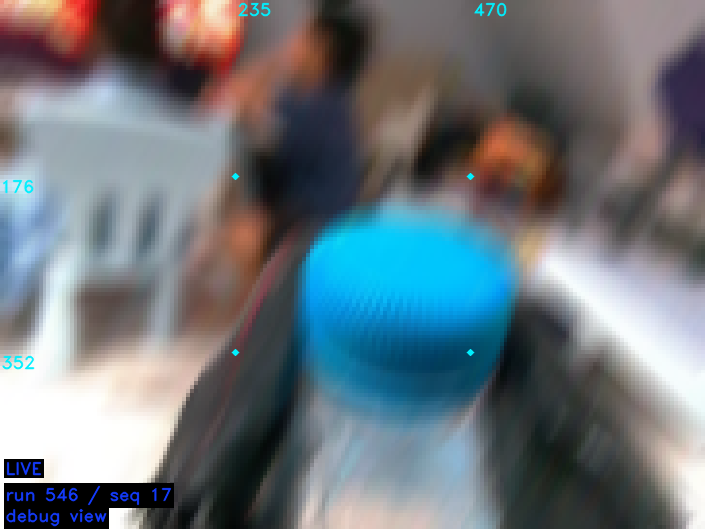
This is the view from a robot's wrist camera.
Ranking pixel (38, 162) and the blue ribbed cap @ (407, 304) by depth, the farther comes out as pixel (38, 162).
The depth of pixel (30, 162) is 0.806 m.
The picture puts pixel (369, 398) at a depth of 0.061 m.
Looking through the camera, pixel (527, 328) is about 0.072 m away.
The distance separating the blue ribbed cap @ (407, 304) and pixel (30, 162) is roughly 0.973 m.
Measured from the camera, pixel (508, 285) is 0.063 m away.
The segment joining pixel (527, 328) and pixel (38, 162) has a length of 0.973 m.
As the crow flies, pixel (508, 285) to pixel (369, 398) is 0.025 m.
